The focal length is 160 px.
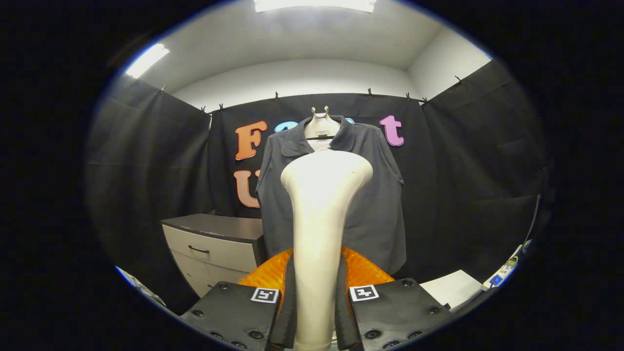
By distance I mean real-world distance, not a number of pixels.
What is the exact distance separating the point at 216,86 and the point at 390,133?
2.329 metres

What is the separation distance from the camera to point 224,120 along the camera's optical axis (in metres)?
1.172

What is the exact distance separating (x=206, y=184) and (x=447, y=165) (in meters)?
1.885

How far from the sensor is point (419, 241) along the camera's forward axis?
36.04 inches

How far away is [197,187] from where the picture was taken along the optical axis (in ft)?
3.320

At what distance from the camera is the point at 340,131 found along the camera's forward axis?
46.6cm

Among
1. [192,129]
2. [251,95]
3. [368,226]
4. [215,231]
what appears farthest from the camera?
[251,95]

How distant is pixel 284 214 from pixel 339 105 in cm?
104.1

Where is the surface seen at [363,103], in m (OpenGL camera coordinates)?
(0.369, 0.710, -1.076)

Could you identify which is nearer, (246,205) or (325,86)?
(246,205)

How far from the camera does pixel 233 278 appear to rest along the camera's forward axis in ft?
1.429

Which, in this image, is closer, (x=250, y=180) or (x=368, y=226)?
(x=368, y=226)

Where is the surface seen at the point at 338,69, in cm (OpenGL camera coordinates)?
(27.2, 162.2, -151.7)

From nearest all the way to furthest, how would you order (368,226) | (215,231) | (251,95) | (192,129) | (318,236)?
(318,236) < (368,226) < (215,231) < (192,129) < (251,95)

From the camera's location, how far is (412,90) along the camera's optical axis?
4.898 feet

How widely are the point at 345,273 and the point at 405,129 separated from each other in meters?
1.241

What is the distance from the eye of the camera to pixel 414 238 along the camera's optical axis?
0.927m

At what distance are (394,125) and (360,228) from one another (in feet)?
3.198

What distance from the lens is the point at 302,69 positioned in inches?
59.89

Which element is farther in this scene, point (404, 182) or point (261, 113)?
point (261, 113)

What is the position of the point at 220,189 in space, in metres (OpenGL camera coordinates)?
(-0.802, -0.077, -1.168)

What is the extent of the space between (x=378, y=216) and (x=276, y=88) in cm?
182.3

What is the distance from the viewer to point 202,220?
0.592 metres
